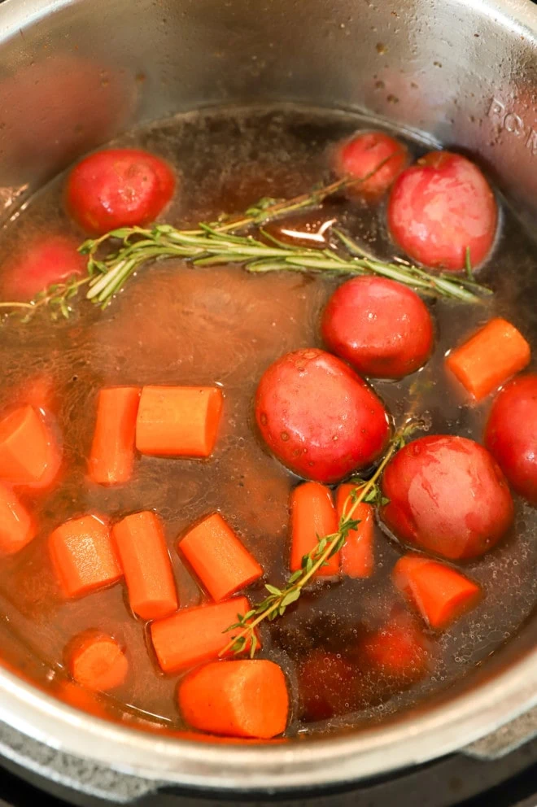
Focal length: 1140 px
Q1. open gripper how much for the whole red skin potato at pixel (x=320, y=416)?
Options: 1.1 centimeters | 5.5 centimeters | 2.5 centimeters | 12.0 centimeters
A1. 5.5 centimeters

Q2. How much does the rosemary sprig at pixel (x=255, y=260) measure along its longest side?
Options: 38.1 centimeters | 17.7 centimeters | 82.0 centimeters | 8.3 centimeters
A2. 17.7 centimeters

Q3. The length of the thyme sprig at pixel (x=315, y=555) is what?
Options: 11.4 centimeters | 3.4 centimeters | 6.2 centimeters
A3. 11.4 centimeters

